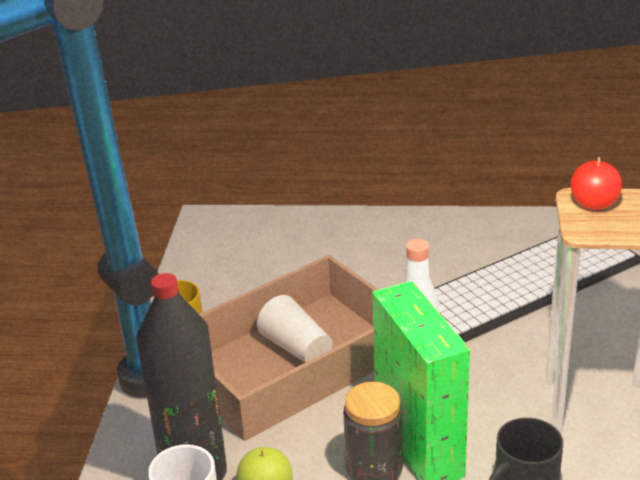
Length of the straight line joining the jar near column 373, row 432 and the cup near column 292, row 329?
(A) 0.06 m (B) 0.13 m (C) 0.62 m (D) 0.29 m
(D) 0.29 m
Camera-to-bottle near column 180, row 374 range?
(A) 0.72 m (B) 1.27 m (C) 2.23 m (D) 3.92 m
(B) 1.27 m
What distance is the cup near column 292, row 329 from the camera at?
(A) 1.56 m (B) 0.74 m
(A) 1.56 m
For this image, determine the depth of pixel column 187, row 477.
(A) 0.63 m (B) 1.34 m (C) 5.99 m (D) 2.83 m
(B) 1.34 m
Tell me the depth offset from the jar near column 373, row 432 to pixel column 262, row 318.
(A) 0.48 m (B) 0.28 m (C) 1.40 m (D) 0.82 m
(B) 0.28 m
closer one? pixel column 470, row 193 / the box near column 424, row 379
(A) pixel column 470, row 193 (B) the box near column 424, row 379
(B) the box near column 424, row 379
